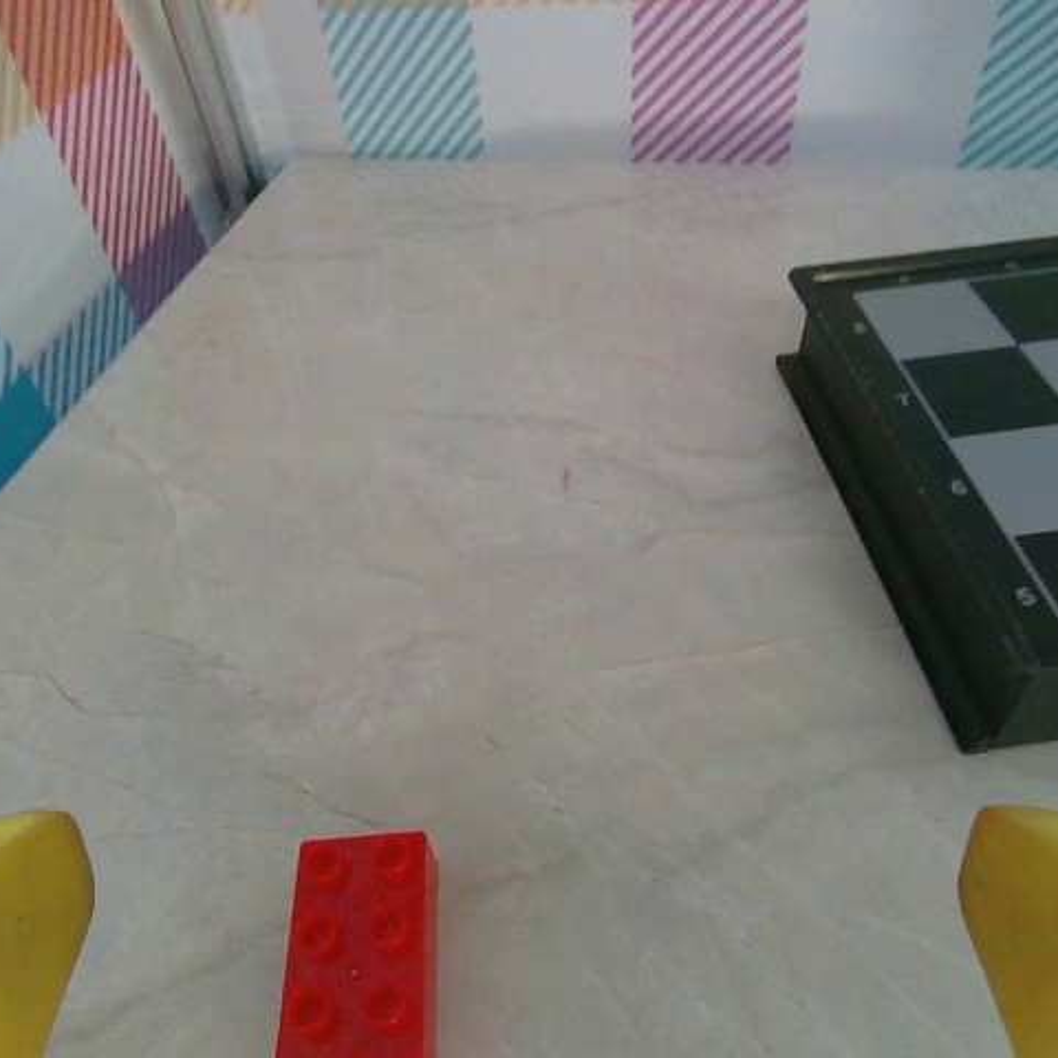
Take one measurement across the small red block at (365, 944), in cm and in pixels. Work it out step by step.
Real size ≈ 3.3 cm
Endpoints: (289, 944), (435, 944)
Apparent size = 435 - 289 = 146 px
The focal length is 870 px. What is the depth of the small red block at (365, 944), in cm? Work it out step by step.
Depth = focal length · real size / apparent size = 870 · 3.3 / 146 = 19.7 cm
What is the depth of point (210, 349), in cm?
39.9
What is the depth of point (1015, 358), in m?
0.28
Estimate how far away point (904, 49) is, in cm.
42.8
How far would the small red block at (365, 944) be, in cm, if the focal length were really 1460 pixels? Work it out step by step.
Depth = focal length · real size / apparent size = 1460 · 3.3 / 146 = 33.0 cm
